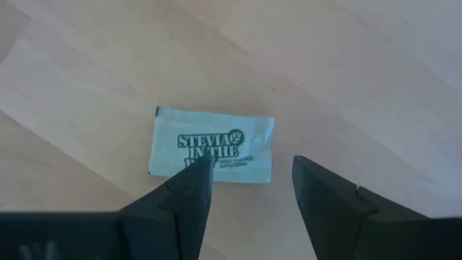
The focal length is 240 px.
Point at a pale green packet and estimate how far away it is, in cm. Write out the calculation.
Pixel: (234, 136)
Edge pixels: (153, 140), (270, 152)
Span in pixels = √((270 − 153)² + (152 − 140)²) = 118 px
Actual span ≈ 6.1 cm
Distance from the camera = focal length × actual span / span in pixels = 240 × 6.1 / 118 = 12.4 cm
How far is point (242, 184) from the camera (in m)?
0.126
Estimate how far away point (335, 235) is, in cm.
7.1
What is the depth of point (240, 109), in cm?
12.4
